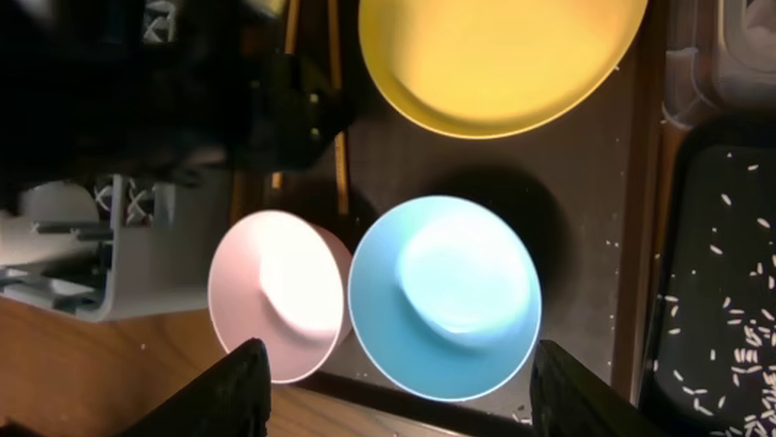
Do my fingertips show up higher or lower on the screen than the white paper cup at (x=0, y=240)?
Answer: In the picture, the fingertips appear lower than the white paper cup at (x=0, y=240).
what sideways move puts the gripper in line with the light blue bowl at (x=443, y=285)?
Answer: About 3.2 cm to the right, I think.
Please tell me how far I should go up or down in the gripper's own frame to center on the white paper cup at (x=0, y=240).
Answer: It's 11.4 cm down in the gripper's frame.
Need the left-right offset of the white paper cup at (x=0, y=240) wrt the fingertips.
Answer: Probably 33.0 cm to the left.
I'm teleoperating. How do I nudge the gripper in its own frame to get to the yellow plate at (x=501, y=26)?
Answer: Move the gripper 6.8 cm to the right, 5.1 cm up and 26.0 cm forward.
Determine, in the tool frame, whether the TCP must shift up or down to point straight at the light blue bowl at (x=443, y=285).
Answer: Move down.
